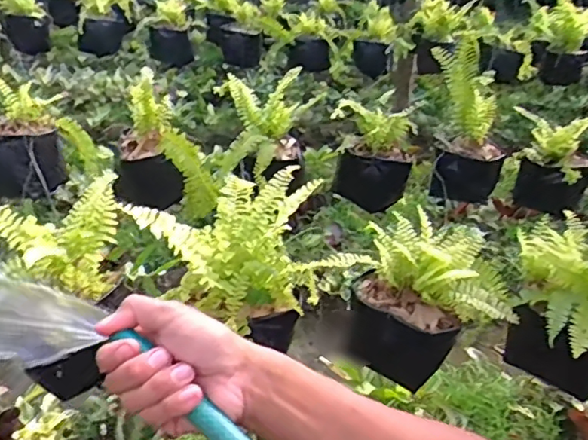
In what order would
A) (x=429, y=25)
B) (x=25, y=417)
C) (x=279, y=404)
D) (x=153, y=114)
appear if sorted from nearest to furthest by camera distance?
(x=279, y=404) → (x=153, y=114) → (x=25, y=417) → (x=429, y=25)

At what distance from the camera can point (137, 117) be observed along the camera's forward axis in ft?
3.669

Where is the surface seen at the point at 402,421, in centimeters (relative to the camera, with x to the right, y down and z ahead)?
(8.1, 15.1, 42.7)

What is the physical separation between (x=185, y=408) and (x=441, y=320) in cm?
48.2

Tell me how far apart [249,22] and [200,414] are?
1.799 meters

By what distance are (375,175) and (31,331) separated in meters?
0.897

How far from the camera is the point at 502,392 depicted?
168.0 centimetres

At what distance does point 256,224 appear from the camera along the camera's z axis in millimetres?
729

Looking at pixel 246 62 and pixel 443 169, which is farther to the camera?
pixel 246 62

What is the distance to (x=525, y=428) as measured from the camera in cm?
159.3

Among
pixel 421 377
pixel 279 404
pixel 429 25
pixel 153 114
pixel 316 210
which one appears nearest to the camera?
pixel 279 404

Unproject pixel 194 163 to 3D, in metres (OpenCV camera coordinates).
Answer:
(-0.189, -0.107, 1.080)

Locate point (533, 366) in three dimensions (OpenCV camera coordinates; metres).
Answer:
(0.368, 0.226, 0.881)

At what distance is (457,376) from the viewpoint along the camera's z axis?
1.697 m

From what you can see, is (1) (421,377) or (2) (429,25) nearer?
(1) (421,377)

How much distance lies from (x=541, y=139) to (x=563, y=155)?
63 mm

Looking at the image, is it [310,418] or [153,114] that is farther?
[153,114]

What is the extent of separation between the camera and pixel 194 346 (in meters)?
0.392

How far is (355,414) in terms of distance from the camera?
1.360ft

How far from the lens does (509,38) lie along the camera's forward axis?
2.412m

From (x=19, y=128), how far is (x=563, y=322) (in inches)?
38.15

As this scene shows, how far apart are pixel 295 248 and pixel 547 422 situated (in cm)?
103.7

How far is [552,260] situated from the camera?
0.765m
